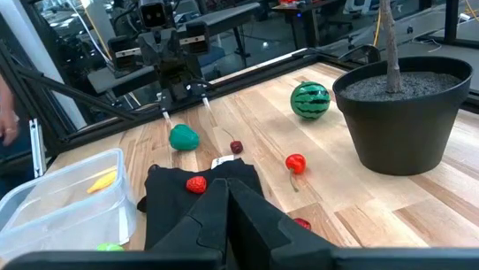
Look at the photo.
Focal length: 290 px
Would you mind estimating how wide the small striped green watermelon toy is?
5.9 cm.

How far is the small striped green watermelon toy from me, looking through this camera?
45.5 cm.

